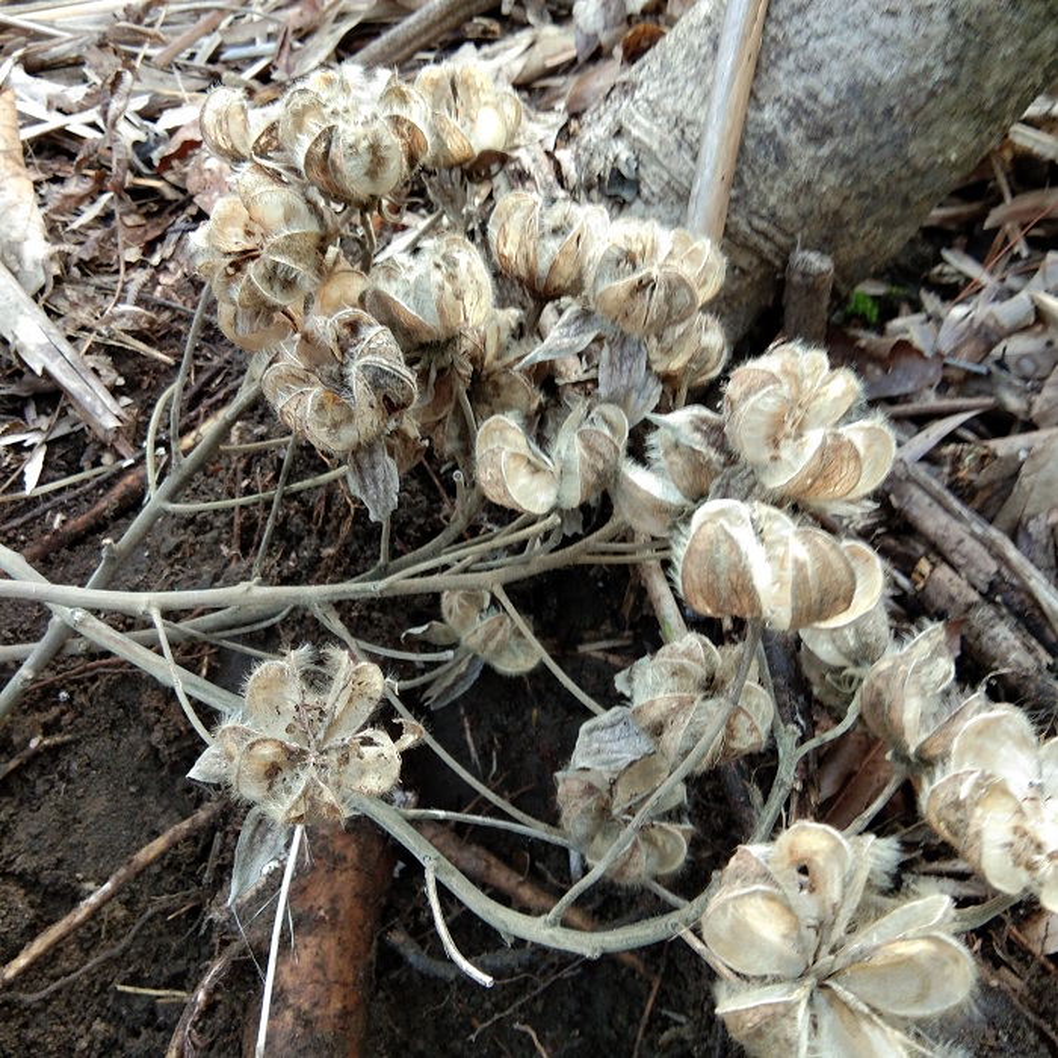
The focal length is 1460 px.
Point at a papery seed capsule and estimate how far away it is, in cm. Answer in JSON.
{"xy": [773, 569], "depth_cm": 21.1}
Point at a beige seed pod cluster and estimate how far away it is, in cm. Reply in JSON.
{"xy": [363, 127], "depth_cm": 24.8}
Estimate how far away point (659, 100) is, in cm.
31.9
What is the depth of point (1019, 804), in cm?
21.1
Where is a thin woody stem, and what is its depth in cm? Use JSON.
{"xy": [544, 653], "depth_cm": 27.3}
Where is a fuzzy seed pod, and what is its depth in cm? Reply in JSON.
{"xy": [307, 738], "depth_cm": 23.7}
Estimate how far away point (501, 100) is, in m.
0.266
